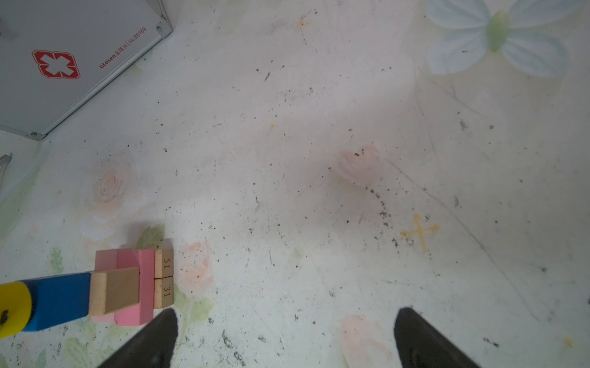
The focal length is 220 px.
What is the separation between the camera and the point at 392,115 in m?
0.19

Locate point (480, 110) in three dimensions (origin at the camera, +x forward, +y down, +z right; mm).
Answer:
(173, -51, 136)

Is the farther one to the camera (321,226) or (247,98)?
(247,98)

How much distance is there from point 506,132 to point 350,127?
0.11 metres

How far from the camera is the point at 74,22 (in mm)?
226

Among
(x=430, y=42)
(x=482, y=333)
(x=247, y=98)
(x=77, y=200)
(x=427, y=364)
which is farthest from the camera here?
(x=77, y=200)

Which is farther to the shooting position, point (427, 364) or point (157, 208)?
point (157, 208)

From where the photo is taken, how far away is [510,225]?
0.15 metres

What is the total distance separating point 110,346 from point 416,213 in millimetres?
317

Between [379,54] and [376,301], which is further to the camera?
[379,54]

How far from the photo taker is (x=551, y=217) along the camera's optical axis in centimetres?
15.1

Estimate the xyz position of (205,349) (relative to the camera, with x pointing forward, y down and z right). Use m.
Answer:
(0.192, 0.139, -0.080)

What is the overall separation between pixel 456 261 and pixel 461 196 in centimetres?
4.3

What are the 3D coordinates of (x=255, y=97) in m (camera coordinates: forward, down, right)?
(0.227, -0.080, -0.040)

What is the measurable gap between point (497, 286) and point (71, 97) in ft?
1.54

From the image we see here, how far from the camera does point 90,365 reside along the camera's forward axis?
0.22m

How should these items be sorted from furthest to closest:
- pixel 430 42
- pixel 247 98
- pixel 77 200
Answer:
pixel 77 200, pixel 247 98, pixel 430 42

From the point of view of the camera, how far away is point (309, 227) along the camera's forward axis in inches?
7.43

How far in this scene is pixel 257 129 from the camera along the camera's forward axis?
0.721 ft

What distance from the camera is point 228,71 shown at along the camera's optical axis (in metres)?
0.24

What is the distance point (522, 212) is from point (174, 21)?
1.263 ft

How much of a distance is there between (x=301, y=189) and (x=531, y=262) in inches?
6.33

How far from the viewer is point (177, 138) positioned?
0.801 feet
